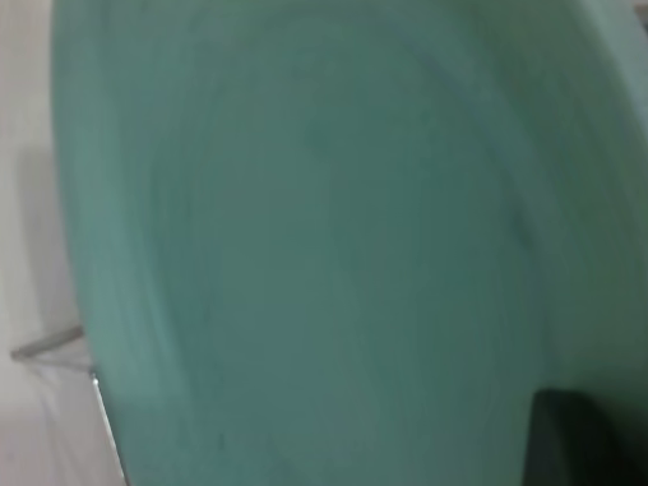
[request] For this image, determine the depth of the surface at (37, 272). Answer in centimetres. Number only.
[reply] 33.8
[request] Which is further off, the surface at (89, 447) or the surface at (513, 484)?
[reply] surface at (89, 447)
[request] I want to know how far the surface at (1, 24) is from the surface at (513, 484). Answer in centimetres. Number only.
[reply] 31.1
